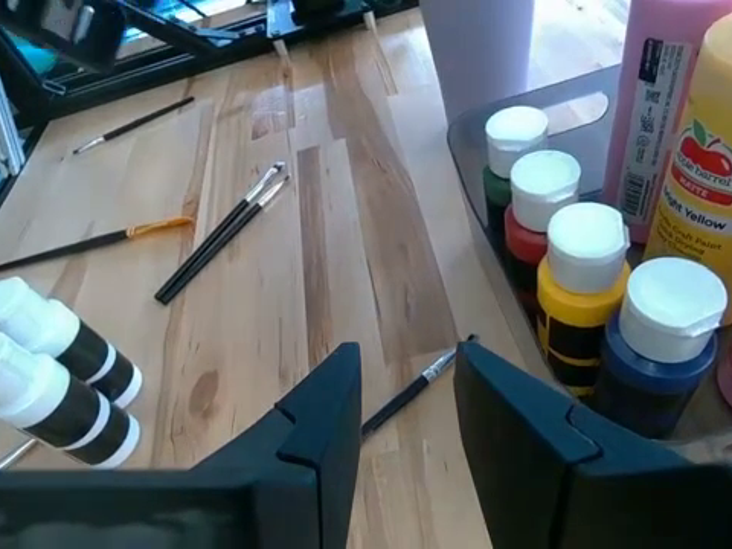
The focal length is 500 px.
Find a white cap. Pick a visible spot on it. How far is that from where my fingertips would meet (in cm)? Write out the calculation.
Where the fingertips would meet: pixel (416, 358), depth ≈ 10.9 cm
White cap: pixel (546, 173), depth ≈ 19.5 cm
Ahead = object depth − fingertip depth = 19.5 − 10.9 = 8.6 cm
Right of the fingertips ≈ 6.0 cm
Down from the fingertips ≈ -5.8 cm
Straight-line distance = √(ahead² + right² + down²) = √(8.6² + 6.0² + (-5.8)²) = 12.0 cm
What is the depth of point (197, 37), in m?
0.562
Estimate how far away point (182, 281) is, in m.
0.355
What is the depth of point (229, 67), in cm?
57.9
